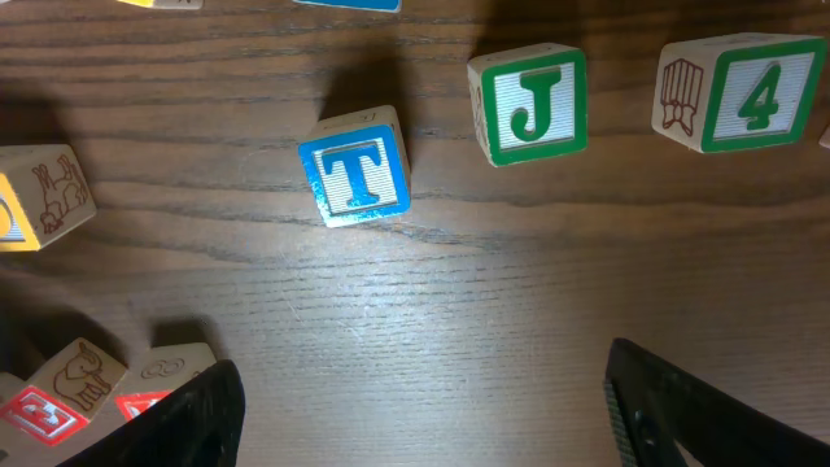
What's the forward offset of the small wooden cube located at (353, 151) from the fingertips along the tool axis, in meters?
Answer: ~0.056 m
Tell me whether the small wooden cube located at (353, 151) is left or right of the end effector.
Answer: left
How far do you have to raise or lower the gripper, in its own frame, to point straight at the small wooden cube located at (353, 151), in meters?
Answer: 0.040 m up
